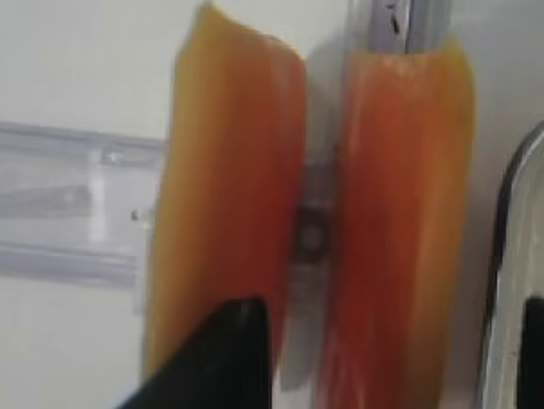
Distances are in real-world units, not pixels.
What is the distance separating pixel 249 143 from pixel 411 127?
0.024 meters

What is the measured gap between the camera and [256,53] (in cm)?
12.5

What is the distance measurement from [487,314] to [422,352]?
83 millimetres

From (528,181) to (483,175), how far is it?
1.1 centimetres

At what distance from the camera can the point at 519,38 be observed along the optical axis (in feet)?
0.622

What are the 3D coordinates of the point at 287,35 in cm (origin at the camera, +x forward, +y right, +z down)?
(19.8, 0.3, -3.8)

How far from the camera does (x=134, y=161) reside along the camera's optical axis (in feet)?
0.686

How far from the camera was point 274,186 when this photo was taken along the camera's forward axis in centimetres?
15.7

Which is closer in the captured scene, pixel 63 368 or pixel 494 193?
pixel 494 193

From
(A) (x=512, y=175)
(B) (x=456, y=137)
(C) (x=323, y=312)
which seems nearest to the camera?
(B) (x=456, y=137)

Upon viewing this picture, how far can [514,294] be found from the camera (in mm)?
197

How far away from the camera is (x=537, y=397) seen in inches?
4.09

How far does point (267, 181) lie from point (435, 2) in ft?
0.226

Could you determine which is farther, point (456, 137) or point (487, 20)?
point (487, 20)

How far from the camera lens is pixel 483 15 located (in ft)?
0.624

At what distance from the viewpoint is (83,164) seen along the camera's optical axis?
0.211m

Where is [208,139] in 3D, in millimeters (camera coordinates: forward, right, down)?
(111, -8, -8)
